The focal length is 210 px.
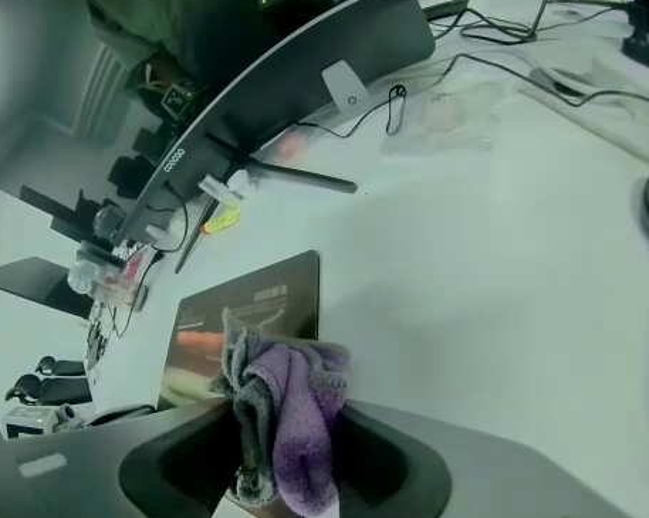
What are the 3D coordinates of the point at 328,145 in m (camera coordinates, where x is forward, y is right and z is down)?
(0.237, 0.008, -0.129)

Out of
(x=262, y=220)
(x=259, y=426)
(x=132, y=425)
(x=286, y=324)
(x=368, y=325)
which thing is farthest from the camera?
(x=262, y=220)

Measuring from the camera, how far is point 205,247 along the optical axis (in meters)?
0.30

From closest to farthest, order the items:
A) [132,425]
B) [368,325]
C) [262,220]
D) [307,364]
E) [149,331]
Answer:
[132,425] → [307,364] → [368,325] → [262,220] → [149,331]

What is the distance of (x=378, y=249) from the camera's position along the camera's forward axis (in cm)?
14.4

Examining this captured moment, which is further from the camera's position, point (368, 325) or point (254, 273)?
point (254, 273)

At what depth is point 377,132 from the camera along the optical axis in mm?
203

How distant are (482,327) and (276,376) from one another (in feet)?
0.33

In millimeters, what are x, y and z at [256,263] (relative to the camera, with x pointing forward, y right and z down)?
(207, -68, 3)

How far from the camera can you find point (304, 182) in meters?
0.23

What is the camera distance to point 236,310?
18.8 cm

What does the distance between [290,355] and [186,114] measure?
0.57m

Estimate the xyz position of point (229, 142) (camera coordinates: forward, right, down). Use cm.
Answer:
(28.6, -13.4, -17.8)

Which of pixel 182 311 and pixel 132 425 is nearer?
pixel 132 425

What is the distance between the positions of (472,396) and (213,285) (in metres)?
0.26

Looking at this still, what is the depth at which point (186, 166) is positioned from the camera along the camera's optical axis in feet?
0.93

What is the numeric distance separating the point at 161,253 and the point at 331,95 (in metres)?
0.47

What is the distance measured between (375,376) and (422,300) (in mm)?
49

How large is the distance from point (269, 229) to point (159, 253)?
38.3 cm

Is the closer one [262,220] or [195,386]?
[195,386]

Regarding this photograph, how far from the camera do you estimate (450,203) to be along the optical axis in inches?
5.19

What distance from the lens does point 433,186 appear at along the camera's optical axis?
5.66 inches

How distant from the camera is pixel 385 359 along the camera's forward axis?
4.27 inches
